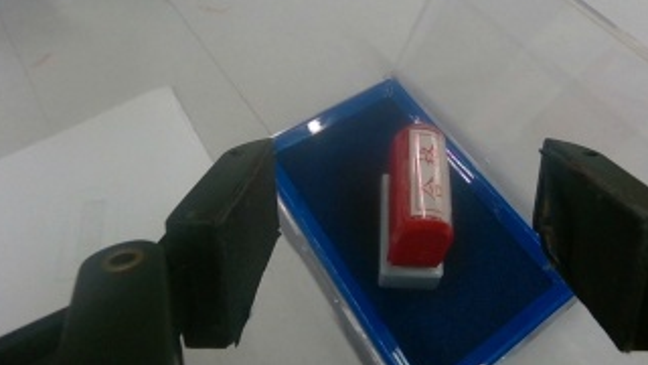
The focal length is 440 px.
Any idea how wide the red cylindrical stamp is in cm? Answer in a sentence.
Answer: To grasp the red cylindrical stamp, the gripper must open about 2.1 cm.
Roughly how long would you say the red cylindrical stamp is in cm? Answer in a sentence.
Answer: The actual length of the red cylindrical stamp is close to 5.1 cm.
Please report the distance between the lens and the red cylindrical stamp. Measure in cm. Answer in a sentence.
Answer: Looking through the camera, the red cylindrical stamp is about 14.2 cm away.
